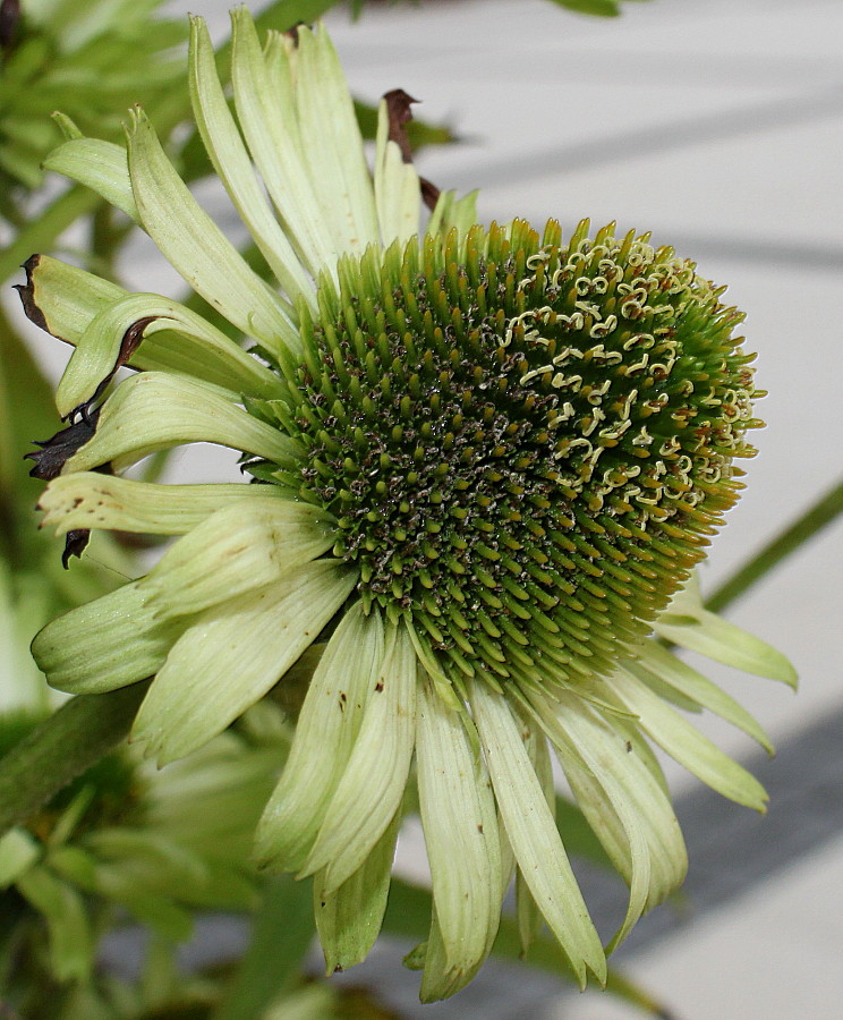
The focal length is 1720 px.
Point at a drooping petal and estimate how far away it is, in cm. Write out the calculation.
Location: (457, 840)
Endpoints: (425, 677), (468, 978)
Size in the image = √((468 − 425)² + (978 − 677)²) = 304 px
Physical size ≈ 2.5 cm
Distance from the camera = focal length × physical size / size in the image = 1720 × 2.5 / 304 = 14.1 cm
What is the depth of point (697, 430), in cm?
15.3
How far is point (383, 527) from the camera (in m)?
0.152
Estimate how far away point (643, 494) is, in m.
0.154
